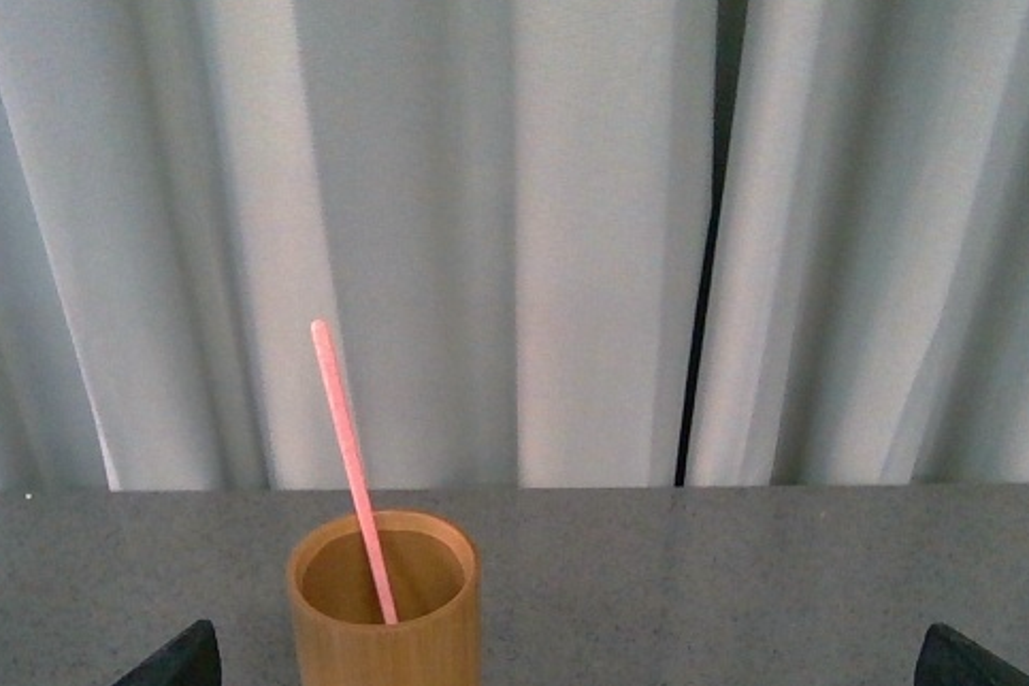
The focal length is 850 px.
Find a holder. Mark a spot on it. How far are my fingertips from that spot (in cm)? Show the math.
Where the fingertips would meet: pixel (550, 646), depth: about 10.0 cm
Holder: pixel (386, 676), depth: about 33.4 cm
Ahead = object depth - fingertip depth = 33.4 - 10.0 = 23.4 cm
Right of the fingertips: about -4.6 cm
Down from the fingertips: about 6.4 cm
Total distance = sqrt(ahead^2 + right^2 + down^2) = sqrt(23.4^2 + (-4.6)^2 + 6.4^2) = 24.7 cm
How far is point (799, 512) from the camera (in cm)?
61.7
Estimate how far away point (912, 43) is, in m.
0.510
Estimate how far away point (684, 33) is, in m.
0.482
